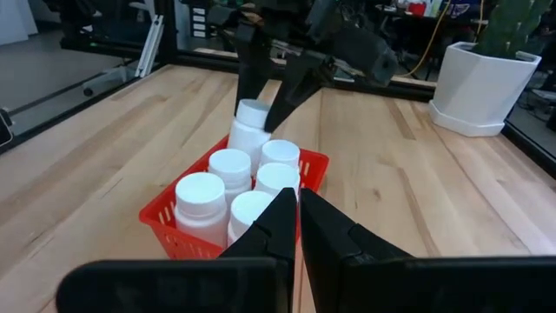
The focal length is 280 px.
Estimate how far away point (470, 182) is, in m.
0.387
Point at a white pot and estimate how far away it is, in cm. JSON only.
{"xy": [483, 81], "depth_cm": 45.9}
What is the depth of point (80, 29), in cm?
68.8
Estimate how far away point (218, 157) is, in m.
0.245
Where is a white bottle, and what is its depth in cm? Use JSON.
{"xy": [201, 208], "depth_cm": 19.7}
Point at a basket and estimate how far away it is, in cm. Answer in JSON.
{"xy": [186, 247], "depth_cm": 19.7}
